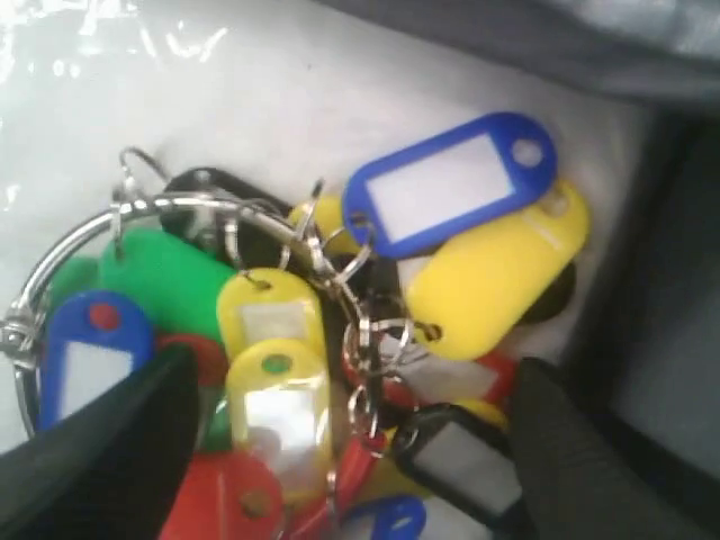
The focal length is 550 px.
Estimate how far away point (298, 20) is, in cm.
11.8
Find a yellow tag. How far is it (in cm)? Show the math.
Location: (491, 270)
Edges: (423, 343), (572, 187)
Apparent size = √((572 − 423)² + (343 − 187)²) = 216 px
Physical size ≈ 4.3 cm
Distance from the camera = focal length × physical size / apparent size = 550 × 4.3 / 216 = 10.9 cm
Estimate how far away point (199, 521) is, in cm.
10.8
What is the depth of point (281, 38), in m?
0.119
